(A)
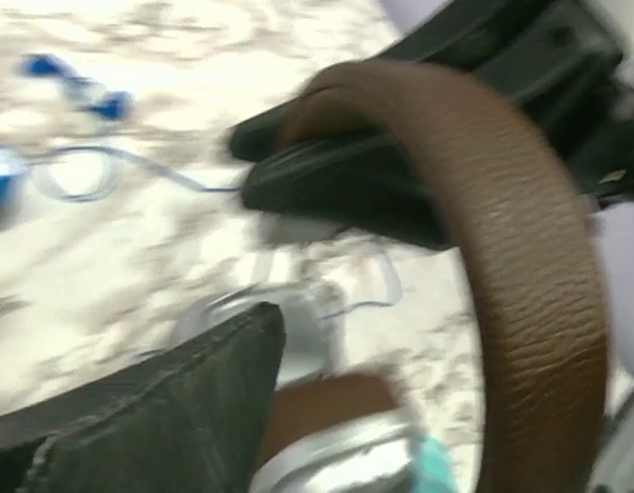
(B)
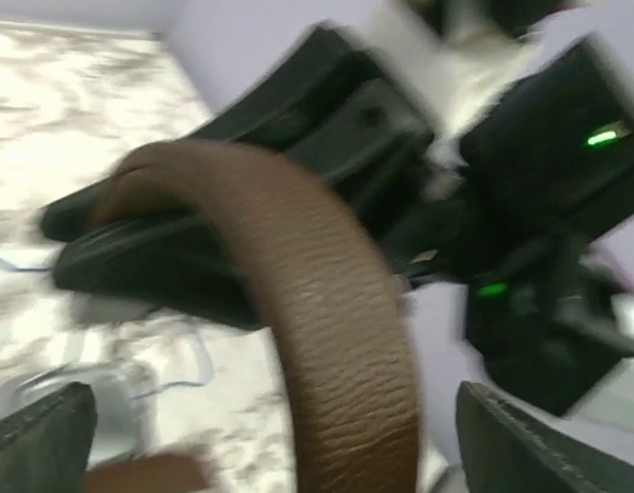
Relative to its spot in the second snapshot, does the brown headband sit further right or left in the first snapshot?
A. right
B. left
A
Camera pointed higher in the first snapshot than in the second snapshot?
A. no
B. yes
A
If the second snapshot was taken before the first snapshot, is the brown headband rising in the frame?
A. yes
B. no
A
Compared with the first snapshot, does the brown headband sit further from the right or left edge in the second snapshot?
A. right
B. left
A
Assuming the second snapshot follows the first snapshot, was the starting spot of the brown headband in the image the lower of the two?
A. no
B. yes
A
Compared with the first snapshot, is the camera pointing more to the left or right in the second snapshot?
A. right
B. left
A
